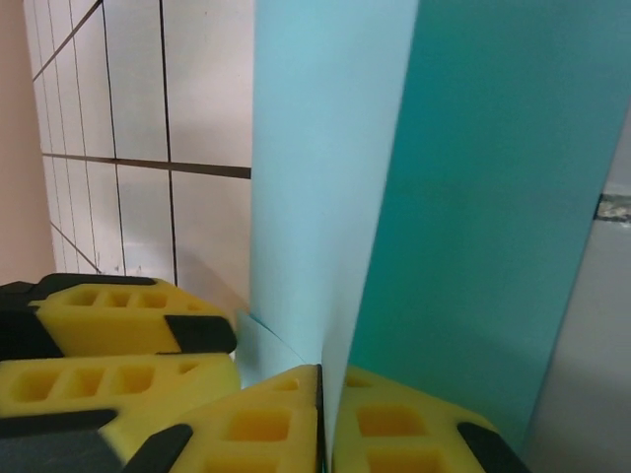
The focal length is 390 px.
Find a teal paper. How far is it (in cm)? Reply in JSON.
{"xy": [516, 98], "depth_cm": 6.1}
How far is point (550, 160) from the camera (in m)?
0.060
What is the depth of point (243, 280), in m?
0.148
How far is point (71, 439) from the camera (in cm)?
8.8
